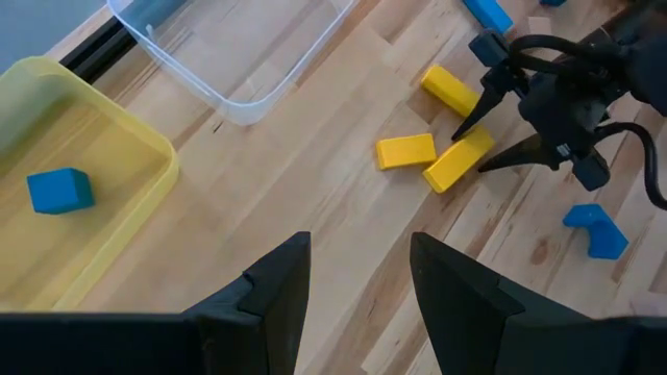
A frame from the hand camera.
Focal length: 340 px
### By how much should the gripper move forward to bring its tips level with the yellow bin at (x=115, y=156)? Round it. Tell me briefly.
Something like 19 cm.

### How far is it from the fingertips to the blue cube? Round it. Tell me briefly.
approx 27 cm

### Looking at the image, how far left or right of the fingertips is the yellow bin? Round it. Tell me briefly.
21 cm left, roughly.

